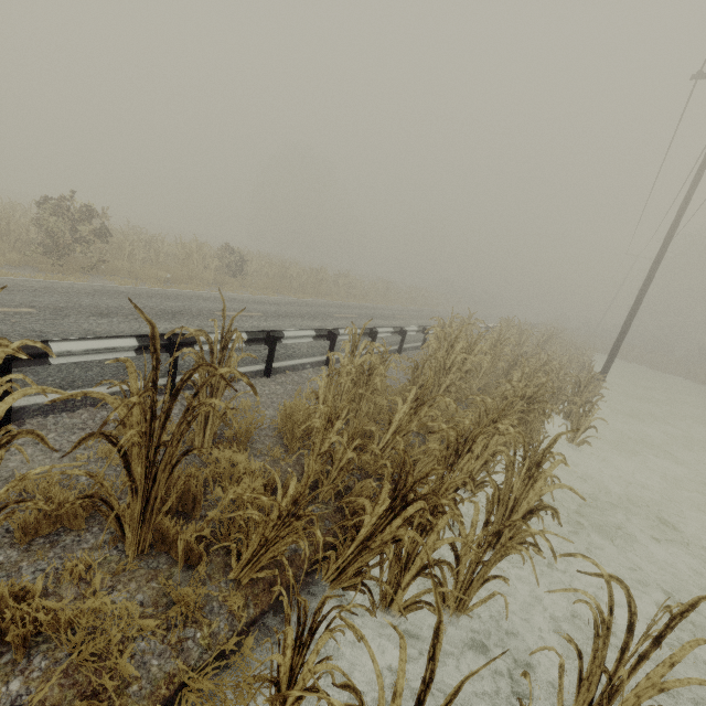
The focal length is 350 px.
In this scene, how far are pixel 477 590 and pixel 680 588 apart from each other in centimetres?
407

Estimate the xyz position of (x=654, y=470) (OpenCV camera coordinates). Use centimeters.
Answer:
(794, 309, 929)

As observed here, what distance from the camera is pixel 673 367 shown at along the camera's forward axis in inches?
1297

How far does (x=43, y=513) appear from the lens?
284 centimetres

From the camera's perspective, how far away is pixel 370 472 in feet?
16.2

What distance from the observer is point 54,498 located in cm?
287

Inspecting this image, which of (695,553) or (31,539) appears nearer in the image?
(31,539)

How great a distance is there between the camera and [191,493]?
3.40 metres

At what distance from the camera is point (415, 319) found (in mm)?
21125

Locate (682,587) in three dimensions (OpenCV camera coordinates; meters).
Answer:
(4.73, 3.36, 5.07)

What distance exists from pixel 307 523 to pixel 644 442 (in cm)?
1265

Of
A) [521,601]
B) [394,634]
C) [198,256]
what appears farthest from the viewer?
[198,256]

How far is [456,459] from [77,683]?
345 cm

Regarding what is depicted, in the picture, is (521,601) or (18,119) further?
(18,119)

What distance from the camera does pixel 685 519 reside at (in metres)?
7.12

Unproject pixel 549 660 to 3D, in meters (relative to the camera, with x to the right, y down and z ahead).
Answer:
(1.94, 3.02, 3.47)

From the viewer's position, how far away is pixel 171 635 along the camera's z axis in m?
2.31

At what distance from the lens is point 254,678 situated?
2.23 meters

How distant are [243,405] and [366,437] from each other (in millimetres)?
2053

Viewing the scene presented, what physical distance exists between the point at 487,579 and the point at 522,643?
1.04 meters

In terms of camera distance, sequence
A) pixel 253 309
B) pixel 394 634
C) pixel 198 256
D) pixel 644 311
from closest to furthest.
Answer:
1. pixel 394 634
2. pixel 253 309
3. pixel 198 256
4. pixel 644 311
